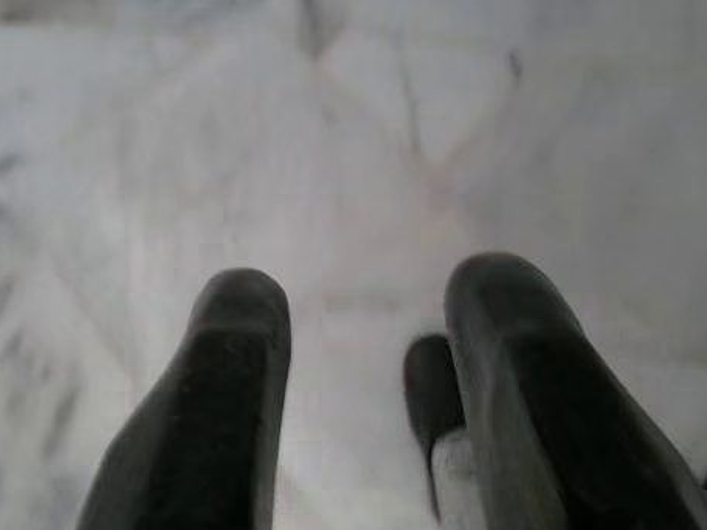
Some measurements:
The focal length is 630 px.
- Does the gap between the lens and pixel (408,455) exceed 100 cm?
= No
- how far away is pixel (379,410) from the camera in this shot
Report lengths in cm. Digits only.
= 65.5
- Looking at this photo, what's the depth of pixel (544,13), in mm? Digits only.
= 739
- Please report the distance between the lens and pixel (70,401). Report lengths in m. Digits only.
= 0.675
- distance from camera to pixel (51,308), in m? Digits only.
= 0.691
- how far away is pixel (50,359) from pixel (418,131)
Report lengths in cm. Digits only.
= 48.3
